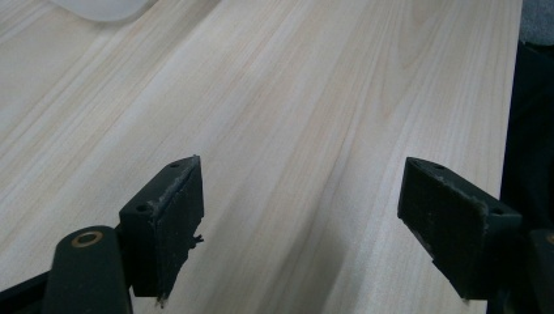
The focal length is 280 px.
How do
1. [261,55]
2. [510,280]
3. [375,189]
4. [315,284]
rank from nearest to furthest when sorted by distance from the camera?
[510,280]
[315,284]
[375,189]
[261,55]

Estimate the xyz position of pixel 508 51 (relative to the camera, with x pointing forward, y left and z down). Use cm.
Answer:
(19.0, -15.7, -7.1)

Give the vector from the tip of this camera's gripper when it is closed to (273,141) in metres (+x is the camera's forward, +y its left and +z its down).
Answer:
(0.030, 0.011, -0.015)

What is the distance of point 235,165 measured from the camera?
13.6cm

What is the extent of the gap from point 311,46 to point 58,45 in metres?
0.139

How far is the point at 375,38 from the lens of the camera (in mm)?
180

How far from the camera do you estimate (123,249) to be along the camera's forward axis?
0.211ft

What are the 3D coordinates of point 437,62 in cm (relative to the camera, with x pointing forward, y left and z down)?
(17.8, -10.1, -6.0)

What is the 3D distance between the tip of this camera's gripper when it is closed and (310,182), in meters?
0.025

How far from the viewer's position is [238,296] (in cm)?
11.5

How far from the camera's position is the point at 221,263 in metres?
0.119

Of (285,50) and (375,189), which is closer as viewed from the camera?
(375,189)

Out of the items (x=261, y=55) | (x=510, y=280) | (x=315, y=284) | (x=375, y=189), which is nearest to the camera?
(x=510, y=280)

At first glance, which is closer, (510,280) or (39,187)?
(510,280)

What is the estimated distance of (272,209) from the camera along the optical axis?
13.0 centimetres

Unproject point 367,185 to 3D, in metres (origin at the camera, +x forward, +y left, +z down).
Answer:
(0.140, -0.045, 0.014)

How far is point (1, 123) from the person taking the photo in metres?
0.130

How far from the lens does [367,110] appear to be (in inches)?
6.21

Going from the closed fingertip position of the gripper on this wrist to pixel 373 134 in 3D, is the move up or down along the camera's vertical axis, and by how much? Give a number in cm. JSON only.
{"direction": "up", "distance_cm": 2.0}

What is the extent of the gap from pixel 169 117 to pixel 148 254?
9.1 cm

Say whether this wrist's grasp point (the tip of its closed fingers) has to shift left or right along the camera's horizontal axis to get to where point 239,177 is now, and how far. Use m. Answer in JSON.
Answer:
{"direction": "left", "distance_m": 0.027}

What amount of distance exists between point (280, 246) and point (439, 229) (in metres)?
0.068

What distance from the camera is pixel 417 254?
130mm

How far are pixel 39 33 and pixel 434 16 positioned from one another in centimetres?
24.2

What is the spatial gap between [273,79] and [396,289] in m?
0.120

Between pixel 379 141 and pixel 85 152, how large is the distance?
0.144 metres

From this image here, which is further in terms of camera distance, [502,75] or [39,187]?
[502,75]
